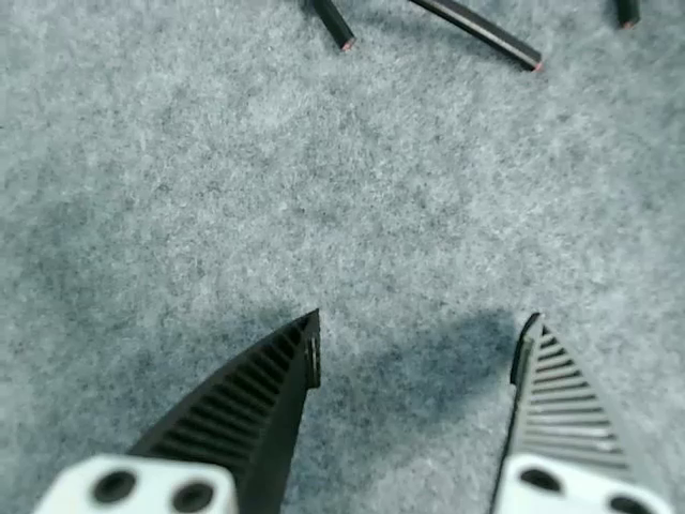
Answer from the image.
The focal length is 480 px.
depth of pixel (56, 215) Roughly 147 millimetres
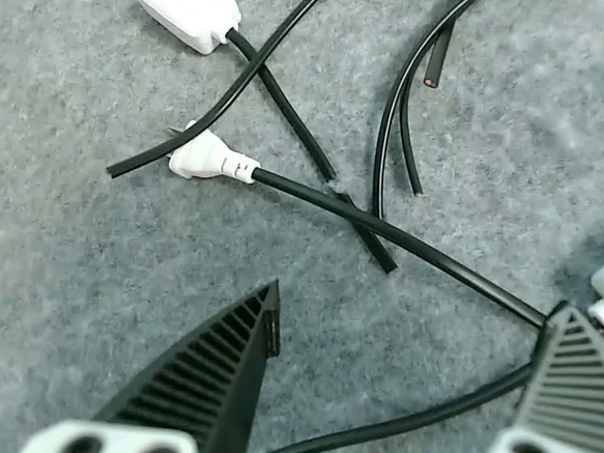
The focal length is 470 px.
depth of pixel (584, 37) Roughly 180 millimetres
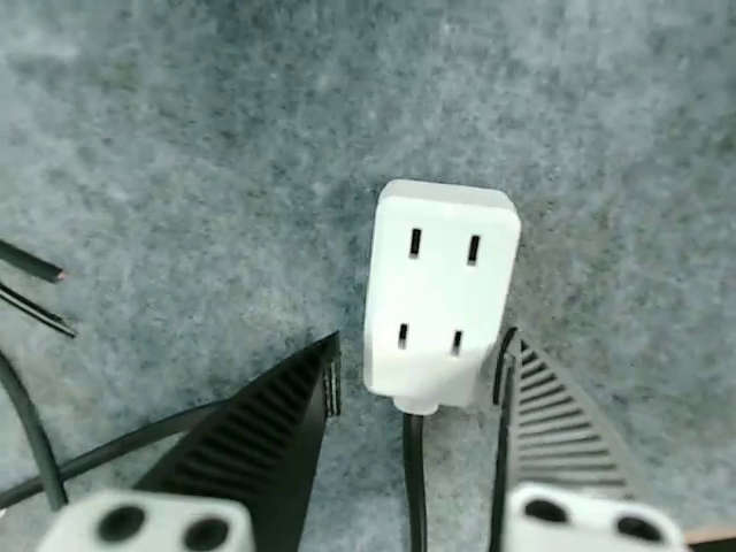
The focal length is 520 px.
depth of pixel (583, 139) Roughly 115 millimetres
